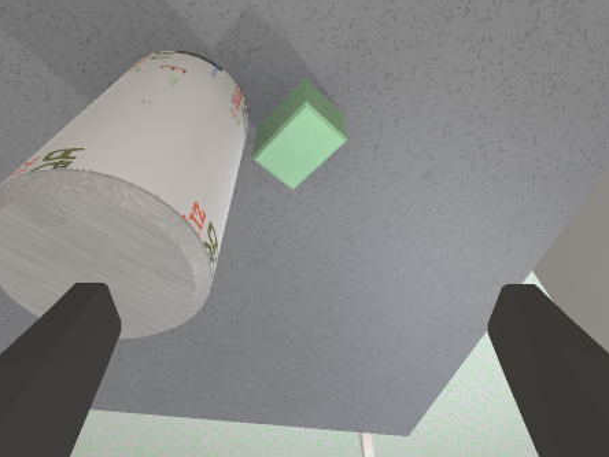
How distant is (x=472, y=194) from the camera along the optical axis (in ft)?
0.800

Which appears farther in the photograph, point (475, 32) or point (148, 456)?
point (148, 456)

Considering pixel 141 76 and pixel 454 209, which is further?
pixel 454 209

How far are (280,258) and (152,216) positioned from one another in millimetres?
178

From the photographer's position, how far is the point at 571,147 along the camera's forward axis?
0.225 meters

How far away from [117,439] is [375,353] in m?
2.005

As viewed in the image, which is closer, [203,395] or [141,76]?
[141,76]

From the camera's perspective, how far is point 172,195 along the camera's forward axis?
10.6 centimetres

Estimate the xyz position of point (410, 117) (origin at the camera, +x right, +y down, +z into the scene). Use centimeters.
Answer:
(5.7, -6.0, 21.2)

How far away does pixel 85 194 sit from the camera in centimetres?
9.5

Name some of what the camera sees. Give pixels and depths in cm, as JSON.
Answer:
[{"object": "can", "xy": [125, 196], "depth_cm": 9.7}, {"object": "block", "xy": [299, 135], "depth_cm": 17.9}]

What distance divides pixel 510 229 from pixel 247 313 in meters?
0.199

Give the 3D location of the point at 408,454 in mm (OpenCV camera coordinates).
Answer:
(513, 1123, 2002)

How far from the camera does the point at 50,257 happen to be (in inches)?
4.21

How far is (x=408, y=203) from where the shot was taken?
24.8cm

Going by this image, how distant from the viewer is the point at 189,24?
180 mm

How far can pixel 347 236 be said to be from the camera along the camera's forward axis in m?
0.264

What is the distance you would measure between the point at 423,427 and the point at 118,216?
203.3 cm
